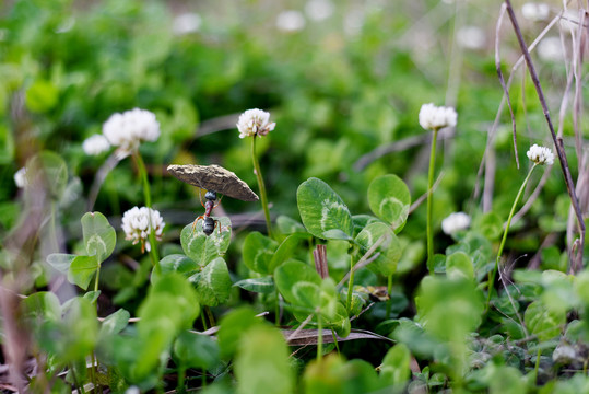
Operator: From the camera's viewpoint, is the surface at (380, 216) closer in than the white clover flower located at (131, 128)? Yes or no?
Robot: No.
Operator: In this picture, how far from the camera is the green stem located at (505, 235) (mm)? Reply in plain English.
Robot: The depth of the green stem located at (505, 235) is 292 mm.
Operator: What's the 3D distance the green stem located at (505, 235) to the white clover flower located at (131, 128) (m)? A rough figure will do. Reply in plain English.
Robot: The real-world distance between the green stem located at (505, 235) and the white clover flower located at (131, 128) is approximately 0.14 m.
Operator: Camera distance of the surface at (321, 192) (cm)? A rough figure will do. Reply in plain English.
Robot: In camera coordinates, the surface at (321, 192) has a depth of 29 cm.
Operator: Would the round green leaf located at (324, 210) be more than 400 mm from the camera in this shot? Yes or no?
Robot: No.
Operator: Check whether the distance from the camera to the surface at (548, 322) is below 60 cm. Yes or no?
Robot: Yes.
